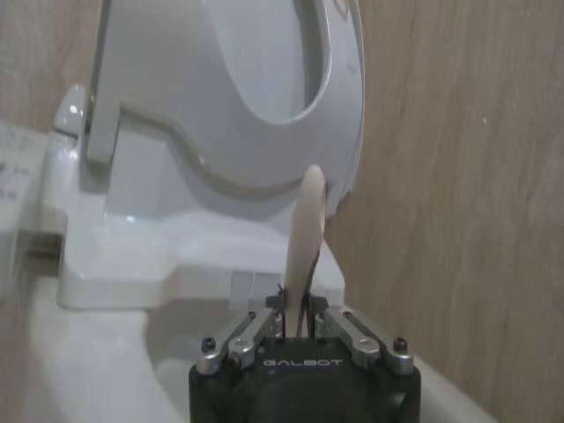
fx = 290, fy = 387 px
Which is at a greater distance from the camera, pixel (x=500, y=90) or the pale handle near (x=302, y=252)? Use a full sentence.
As for pixel (x=500, y=90) and the pale handle near (x=302, y=252), the farther away is pixel (x=500, y=90).

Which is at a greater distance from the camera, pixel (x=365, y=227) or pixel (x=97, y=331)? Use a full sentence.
As for pixel (x=365, y=227) and pixel (x=97, y=331), the farther away is pixel (x=365, y=227).

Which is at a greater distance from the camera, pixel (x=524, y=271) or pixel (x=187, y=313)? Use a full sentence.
As for pixel (x=524, y=271) and pixel (x=187, y=313), the farther away is pixel (x=524, y=271).

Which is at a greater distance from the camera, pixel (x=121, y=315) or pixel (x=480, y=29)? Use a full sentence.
As for pixel (x=121, y=315) and pixel (x=480, y=29), the farther away is pixel (x=480, y=29).

